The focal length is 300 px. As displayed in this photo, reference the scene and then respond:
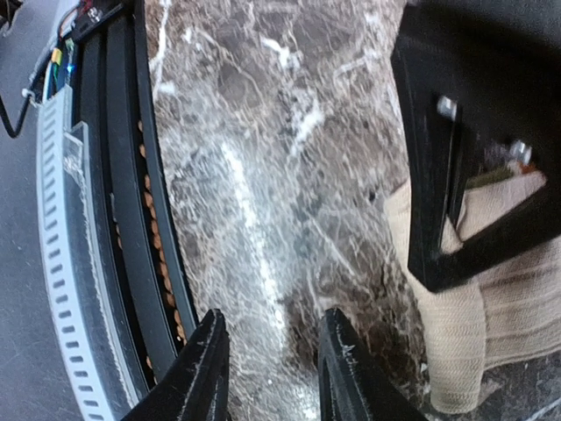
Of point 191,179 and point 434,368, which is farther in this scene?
point 191,179

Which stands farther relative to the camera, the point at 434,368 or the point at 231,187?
the point at 231,187

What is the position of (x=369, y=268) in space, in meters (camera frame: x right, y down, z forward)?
(0.042, 0.025, 0.123)

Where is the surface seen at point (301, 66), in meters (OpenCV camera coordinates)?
(0.015, -0.076, 0.144)

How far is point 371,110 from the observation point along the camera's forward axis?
131 millimetres

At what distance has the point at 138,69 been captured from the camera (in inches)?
7.02

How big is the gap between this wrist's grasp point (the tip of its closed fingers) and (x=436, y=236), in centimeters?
5.6

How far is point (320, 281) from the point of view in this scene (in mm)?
128

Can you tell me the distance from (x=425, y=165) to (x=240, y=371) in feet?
0.40

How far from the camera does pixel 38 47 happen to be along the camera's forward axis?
0.24 m

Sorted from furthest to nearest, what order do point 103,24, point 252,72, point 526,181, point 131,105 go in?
point 103,24 → point 131,105 → point 252,72 → point 526,181

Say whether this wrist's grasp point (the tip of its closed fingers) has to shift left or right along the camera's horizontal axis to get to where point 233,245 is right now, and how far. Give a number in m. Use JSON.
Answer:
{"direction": "left", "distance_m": 0.019}

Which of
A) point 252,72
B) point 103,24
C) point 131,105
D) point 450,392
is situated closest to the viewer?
point 450,392

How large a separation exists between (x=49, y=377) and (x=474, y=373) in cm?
27.3

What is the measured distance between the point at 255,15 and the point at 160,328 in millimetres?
190

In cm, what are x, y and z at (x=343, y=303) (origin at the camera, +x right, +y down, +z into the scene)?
(3.1, 4.0, 12.4)

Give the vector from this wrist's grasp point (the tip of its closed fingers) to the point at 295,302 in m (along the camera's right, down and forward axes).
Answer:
(0.010, 0.011, 0.049)

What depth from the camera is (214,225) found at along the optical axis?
0.477ft

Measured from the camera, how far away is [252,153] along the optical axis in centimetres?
14.5

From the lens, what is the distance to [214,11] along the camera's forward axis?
0.549ft

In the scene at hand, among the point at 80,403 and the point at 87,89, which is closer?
the point at 80,403

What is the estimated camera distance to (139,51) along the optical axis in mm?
182

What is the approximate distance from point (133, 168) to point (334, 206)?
0.386 ft

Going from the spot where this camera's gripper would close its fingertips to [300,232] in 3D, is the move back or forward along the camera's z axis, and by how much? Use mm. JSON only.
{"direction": "forward", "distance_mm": 53}

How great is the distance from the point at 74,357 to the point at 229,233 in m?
0.15

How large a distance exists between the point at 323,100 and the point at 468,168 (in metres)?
0.08

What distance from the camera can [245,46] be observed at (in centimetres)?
15.5
